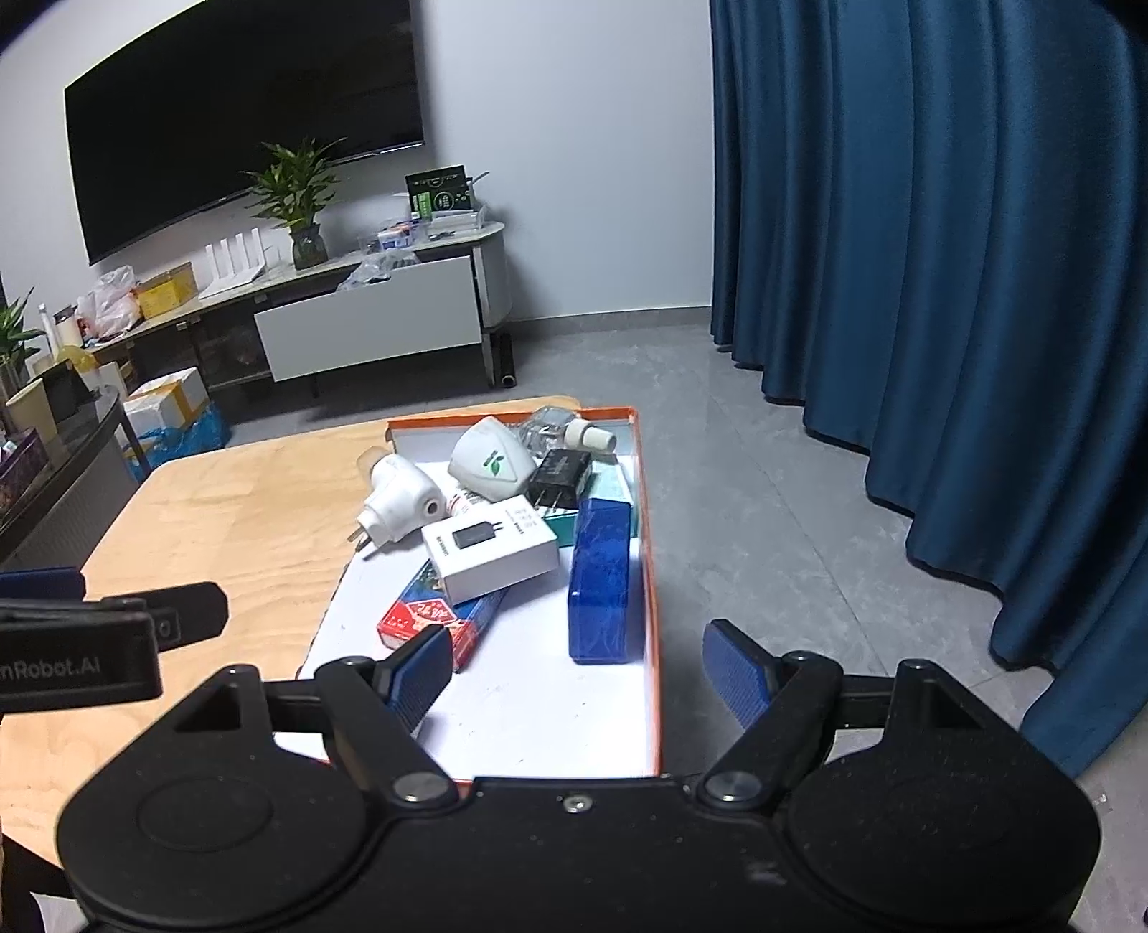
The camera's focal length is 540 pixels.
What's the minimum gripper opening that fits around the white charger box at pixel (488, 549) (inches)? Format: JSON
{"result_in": 2.8}
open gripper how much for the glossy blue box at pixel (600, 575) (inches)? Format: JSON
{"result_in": 1.2}
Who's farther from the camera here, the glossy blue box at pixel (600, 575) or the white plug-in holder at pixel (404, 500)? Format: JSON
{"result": "white plug-in holder"}
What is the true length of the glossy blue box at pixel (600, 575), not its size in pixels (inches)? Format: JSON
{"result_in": 3.7}
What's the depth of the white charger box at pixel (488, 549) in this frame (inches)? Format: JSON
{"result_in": 12.2}
